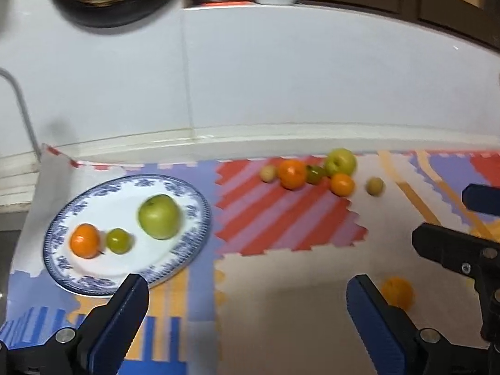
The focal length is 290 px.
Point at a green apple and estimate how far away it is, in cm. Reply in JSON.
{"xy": [159, 216], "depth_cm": 29.3}
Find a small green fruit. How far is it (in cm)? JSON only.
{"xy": [118, 241], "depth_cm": 28.8}
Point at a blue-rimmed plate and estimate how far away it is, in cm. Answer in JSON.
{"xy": [200, 229], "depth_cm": 31.3}
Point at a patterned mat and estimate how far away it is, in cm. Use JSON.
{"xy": [288, 350], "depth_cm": 21.2}
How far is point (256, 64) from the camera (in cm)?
37.2
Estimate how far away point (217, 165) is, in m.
0.436
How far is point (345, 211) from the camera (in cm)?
35.4
